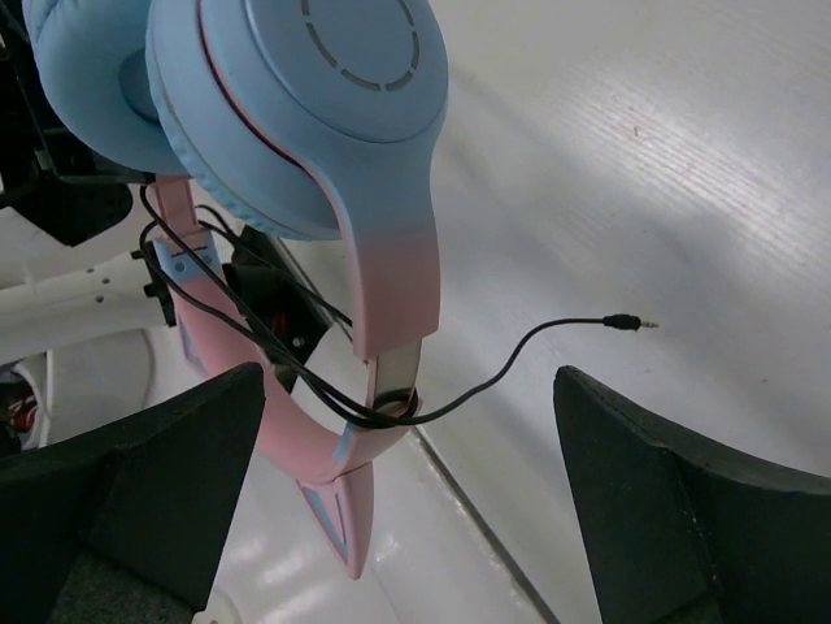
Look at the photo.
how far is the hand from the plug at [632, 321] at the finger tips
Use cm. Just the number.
24.4
